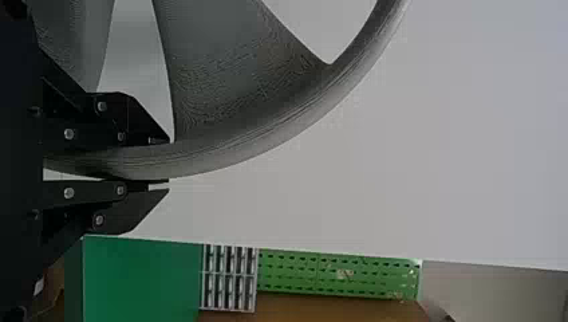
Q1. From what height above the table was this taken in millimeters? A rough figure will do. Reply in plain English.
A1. The camera is 390 millimetres above the table.

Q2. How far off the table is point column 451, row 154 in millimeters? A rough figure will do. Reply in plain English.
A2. Point column 451, row 154 is 0 millimetres above the table.

